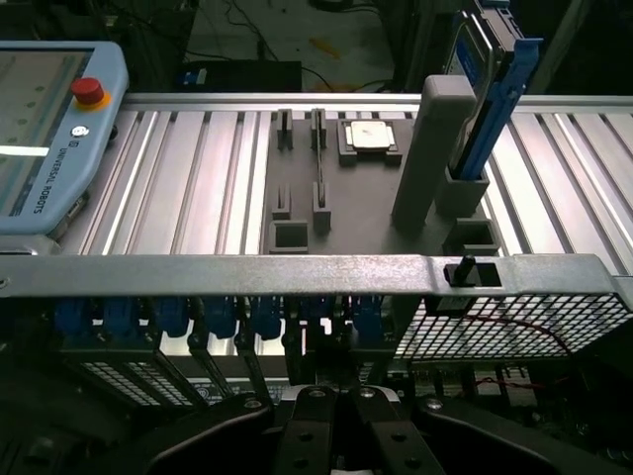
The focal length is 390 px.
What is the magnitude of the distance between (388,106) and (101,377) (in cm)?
41.5

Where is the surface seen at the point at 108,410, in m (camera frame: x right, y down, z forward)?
(-0.116, 0.094, 0.215)

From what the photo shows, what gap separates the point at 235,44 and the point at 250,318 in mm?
2070

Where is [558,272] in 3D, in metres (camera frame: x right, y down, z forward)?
(0.088, 0.011, 0.140)

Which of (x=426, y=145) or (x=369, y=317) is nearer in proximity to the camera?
(x=369, y=317)

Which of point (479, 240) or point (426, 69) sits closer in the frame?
point (479, 240)

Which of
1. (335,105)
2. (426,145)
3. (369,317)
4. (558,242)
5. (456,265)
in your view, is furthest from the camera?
(335,105)

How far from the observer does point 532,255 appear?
0.14m

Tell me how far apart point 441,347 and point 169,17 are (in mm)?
2307

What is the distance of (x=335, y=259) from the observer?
0.14m

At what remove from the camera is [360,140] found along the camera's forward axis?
1.331 feet

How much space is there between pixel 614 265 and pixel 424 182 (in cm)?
19.6

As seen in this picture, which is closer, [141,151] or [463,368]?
[463,368]

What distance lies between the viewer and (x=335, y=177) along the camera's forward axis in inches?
15.59

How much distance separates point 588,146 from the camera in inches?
17.29

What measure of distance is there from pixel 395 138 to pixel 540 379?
0.27 meters

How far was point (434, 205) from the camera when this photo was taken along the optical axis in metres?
0.38

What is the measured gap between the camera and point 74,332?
161 millimetres

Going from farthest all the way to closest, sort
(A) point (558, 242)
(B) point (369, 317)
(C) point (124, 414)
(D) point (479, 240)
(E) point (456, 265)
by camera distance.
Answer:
(A) point (558, 242) > (D) point (479, 240) > (C) point (124, 414) > (B) point (369, 317) > (E) point (456, 265)

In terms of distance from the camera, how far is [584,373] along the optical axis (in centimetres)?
24.3

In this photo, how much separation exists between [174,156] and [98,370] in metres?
0.29

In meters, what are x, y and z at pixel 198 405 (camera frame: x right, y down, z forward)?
(-0.074, 0.102, 0.243)

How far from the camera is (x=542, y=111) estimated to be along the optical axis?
473mm
